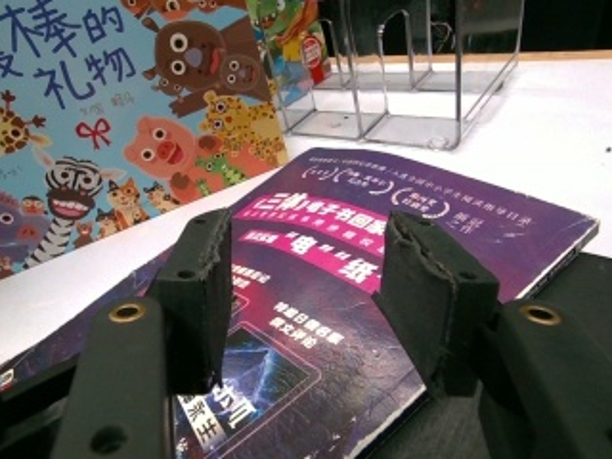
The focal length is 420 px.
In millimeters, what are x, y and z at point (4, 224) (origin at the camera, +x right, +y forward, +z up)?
(-225, 292, 4)

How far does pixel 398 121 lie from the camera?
14.40 inches

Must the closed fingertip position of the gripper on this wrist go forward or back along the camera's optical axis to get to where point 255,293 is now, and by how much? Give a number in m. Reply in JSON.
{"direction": "forward", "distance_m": 0.064}

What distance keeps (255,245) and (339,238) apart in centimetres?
4.4

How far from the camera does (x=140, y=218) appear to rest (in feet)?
1.084

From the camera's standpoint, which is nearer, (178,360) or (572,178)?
(178,360)

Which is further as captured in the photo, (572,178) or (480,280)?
(572,178)

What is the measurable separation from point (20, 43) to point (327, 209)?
214 mm

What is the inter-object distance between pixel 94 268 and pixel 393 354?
0.243 meters

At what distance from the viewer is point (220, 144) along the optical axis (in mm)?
322

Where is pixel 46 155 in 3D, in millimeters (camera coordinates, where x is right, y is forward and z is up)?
(-183, 279, 52)

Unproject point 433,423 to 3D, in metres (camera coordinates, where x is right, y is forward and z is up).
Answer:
(0.038, 0.128, -0.058)

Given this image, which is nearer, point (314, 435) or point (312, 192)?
point (314, 435)

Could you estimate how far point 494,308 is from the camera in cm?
7.4

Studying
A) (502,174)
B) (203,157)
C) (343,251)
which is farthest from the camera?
(203,157)

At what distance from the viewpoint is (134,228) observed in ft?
1.080

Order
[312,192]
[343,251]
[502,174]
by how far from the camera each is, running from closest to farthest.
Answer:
[343,251] < [312,192] < [502,174]

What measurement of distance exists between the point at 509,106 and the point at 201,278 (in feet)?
1.144

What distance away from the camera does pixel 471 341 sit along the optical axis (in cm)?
7.4

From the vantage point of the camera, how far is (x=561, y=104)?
13.13 inches

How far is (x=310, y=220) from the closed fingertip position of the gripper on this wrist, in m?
0.098

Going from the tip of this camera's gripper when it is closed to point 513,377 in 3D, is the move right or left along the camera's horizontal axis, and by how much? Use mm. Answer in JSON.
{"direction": "right", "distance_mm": 29}

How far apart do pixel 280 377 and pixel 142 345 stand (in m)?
0.088

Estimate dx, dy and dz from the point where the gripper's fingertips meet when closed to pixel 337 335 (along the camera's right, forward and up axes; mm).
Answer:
(11, 38, -32)

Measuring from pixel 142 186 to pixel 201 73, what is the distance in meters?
0.098

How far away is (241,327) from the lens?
0.535 ft

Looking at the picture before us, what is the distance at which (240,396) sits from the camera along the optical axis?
0.457ft
